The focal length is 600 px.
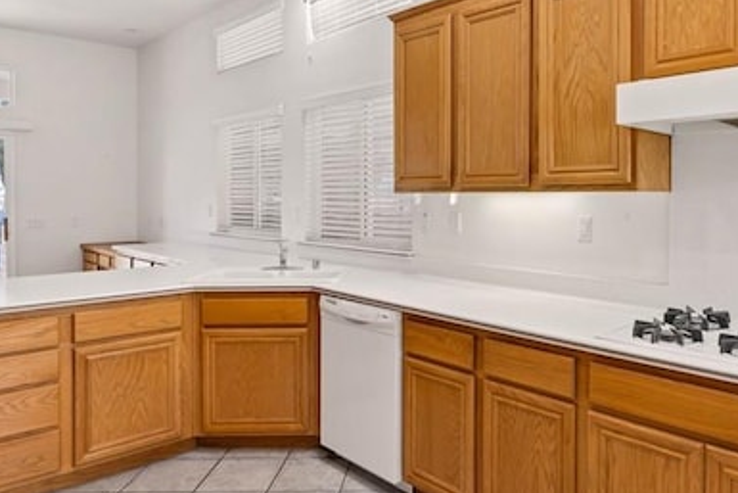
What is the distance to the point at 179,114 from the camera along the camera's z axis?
20.8 ft

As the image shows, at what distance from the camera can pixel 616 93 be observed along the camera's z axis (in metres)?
2.03

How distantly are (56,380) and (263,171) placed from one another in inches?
99.2

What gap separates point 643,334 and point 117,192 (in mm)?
6429

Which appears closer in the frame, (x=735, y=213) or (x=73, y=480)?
(x=735, y=213)

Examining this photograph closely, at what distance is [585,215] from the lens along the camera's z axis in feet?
8.59

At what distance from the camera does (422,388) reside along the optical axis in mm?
2663

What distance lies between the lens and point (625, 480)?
6.05 ft

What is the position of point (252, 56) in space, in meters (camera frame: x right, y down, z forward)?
(-0.96, -1.61, 5.20)

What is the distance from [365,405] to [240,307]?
92 cm

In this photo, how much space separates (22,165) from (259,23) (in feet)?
10.2

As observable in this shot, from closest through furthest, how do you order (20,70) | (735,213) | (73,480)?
(735,213), (73,480), (20,70)

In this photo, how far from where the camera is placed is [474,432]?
2.41 meters

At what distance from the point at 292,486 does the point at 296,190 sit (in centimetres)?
226

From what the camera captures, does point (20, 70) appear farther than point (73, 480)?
Yes

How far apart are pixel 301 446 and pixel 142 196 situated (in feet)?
14.9

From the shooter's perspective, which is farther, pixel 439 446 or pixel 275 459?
pixel 275 459

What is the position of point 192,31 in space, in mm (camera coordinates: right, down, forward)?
(-1657, -2075, 6004)

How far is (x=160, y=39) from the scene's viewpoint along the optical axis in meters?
6.63

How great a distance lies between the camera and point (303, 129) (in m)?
4.54

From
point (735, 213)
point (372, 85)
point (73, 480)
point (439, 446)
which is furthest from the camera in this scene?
point (372, 85)

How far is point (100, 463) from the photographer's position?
3.24 metres

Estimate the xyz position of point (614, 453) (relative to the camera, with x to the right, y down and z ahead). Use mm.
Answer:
(796, 668, 1876)
